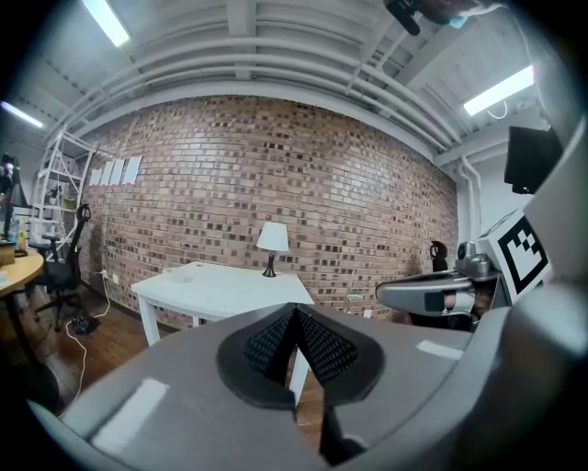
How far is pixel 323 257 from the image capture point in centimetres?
108.4

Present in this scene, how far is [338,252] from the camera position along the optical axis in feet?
3.621

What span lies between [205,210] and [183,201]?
21.6 centimetres

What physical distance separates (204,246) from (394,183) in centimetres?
186.7

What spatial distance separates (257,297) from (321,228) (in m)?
0.714

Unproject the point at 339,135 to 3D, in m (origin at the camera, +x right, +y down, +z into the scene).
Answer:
(0.442, -0.948, 1.123)

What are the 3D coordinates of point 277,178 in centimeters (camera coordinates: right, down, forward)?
(-11.9, -43.6, 103.1)

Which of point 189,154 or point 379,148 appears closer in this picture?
point 189,154

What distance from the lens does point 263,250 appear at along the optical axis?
1.012 m

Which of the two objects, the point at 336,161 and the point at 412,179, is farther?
the point at 412,179

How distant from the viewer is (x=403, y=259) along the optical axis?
1.227 m

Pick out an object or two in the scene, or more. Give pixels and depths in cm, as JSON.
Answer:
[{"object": "low disc", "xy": [178, 277], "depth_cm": 53.7}]

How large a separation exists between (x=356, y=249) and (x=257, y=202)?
906 mm

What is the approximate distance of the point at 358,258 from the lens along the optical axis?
3.722 feet

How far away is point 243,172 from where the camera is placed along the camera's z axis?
3.249ft

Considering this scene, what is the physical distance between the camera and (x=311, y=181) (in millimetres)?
1073

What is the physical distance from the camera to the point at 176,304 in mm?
388

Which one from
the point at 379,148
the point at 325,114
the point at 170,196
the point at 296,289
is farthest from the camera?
the point at 379,148
